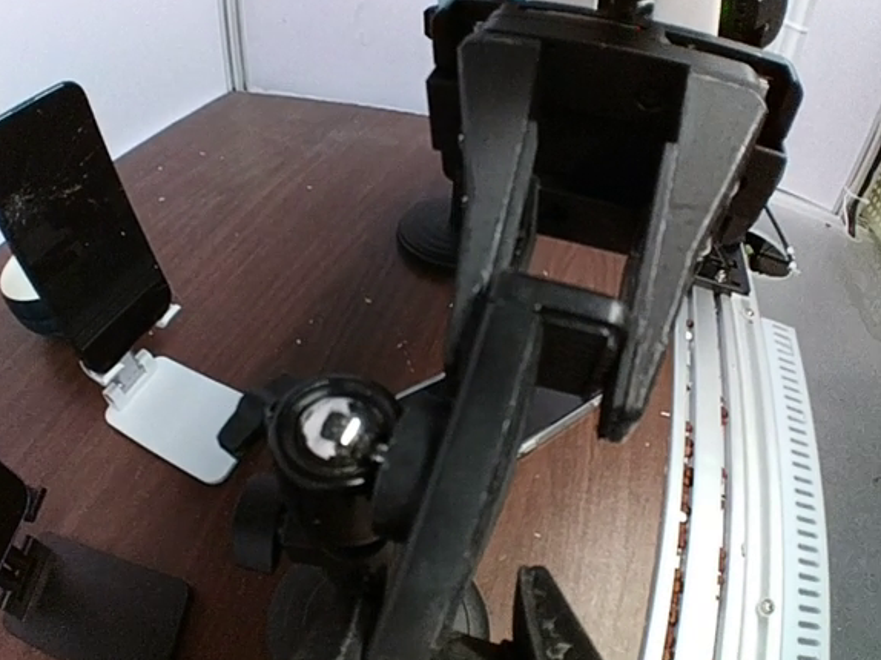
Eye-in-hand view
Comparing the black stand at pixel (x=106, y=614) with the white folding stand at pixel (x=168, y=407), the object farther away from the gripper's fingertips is the white folding stand.
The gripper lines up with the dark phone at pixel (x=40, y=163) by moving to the left.
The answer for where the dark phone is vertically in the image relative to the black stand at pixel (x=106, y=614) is up.
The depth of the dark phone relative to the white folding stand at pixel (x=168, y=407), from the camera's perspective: closer.
